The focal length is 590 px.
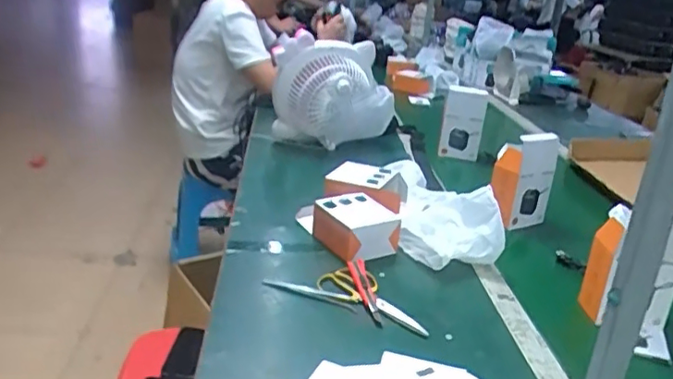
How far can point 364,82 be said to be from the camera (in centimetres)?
127.4

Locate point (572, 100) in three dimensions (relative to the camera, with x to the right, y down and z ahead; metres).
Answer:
(0.778, -0.294, 1.943)

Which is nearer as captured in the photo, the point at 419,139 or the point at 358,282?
the point at 358,282

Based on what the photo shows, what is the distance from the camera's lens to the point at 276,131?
1278 millimetres

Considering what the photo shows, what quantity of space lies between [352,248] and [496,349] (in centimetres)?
25.1

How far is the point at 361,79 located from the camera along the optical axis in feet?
4.136

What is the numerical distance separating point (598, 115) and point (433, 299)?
1341 millimetres

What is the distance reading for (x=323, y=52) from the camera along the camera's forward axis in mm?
1244

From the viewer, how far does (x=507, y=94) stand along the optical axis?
6.174 feet

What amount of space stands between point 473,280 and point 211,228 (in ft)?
4.655

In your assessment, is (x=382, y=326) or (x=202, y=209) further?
(x=202, y=209)

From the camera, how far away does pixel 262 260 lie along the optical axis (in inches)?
34.60

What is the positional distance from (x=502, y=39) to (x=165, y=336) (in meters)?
1.526

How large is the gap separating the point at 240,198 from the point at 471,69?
1317mm

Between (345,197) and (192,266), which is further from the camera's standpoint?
(192,266)

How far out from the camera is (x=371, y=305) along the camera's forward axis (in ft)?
2.536

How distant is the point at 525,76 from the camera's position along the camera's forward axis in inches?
75.26

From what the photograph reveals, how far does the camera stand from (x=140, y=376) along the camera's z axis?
3.284 feet

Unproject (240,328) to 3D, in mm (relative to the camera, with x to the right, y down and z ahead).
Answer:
(-117, 171, 724)

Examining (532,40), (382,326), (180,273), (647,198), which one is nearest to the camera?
(647,198)

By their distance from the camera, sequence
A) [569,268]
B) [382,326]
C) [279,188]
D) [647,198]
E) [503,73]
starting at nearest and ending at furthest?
1. [647,198]
2. [382,326]
3. [569,268]
4. [279,188]
5. [503,73]

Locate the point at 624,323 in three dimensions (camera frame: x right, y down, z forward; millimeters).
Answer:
(275, 128, 563)

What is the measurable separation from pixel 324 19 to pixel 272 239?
0.866m
